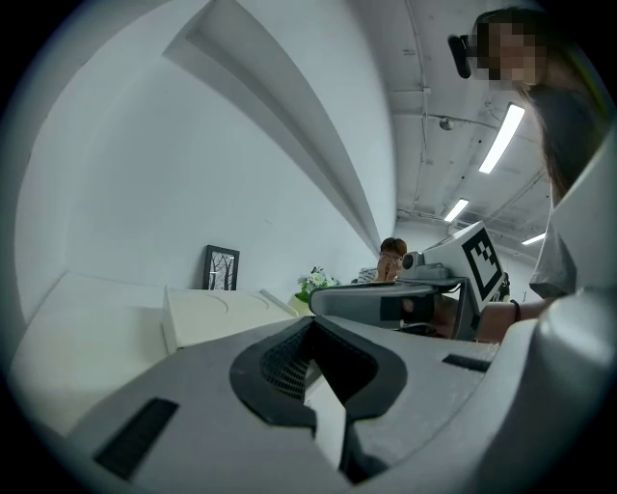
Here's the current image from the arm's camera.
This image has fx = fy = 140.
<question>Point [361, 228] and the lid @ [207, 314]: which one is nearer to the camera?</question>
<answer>The lid @ [207, 314].</answer>
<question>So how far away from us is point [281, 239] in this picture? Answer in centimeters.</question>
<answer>65.5 cm.</answer>
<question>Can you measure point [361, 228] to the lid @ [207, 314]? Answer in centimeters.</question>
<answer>169.7 cm.</answer>
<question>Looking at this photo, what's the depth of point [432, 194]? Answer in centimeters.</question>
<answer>285.6 cm.</answer>
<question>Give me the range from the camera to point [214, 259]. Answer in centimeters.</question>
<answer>39.8 cm.</answer>
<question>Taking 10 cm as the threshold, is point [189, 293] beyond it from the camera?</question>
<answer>Yes.</answer>
